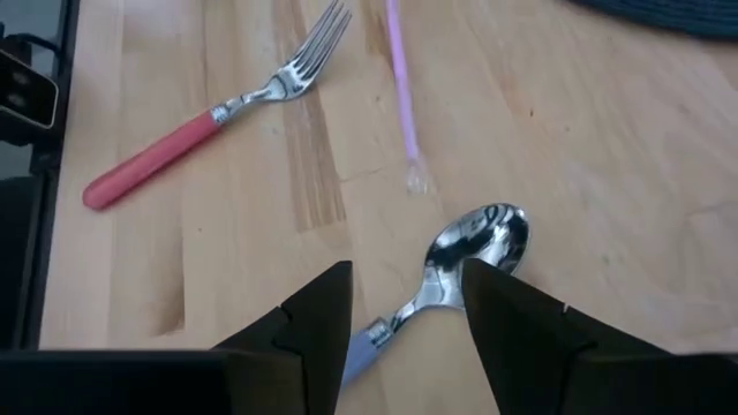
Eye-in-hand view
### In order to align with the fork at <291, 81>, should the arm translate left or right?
Left, judging by the image.

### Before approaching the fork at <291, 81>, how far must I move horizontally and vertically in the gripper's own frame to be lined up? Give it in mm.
Move 58 millimeters left and 49 millimeters up.

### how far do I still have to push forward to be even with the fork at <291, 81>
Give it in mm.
140 millimeters from the fingertips.

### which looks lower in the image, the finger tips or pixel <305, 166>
The finger tips are lower in the image.

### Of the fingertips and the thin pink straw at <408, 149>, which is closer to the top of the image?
The thin pink straw at <408, 149> is closer to the top edge than the fingertips.

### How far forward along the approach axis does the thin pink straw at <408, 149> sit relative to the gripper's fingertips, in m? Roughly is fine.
0.10 meters more.

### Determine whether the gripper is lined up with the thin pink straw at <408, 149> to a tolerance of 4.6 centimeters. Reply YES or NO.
YES.

